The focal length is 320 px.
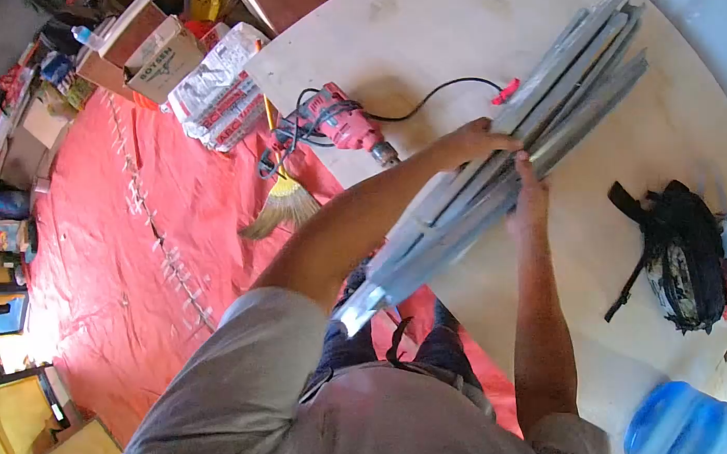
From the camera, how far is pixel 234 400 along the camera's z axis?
17.6 cm

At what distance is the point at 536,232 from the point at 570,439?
0.966ft

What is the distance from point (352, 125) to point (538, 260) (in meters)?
0.390

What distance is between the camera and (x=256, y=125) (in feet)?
4.952

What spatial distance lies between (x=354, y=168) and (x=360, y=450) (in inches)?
20.52

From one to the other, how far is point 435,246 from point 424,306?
892mm

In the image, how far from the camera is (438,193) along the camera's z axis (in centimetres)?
50.1

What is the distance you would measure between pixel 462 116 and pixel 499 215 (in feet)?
0.782

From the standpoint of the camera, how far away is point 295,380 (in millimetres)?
220

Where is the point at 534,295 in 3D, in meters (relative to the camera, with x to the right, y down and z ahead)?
(0.241, 0.097, 0.401)

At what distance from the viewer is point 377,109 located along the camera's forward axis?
2.051 ft

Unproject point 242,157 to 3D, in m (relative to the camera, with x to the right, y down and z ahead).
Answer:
(-0.623, -0.357, 1.533)

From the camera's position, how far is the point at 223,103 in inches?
51.75

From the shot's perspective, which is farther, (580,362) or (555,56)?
(580,362)

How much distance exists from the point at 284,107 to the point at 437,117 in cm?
33.8

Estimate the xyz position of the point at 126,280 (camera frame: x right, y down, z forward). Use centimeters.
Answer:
(-150.3, 30.8, 158.4)

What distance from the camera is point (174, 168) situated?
1.624m

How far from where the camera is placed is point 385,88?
2.033ft

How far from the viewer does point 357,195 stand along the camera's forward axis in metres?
0.365
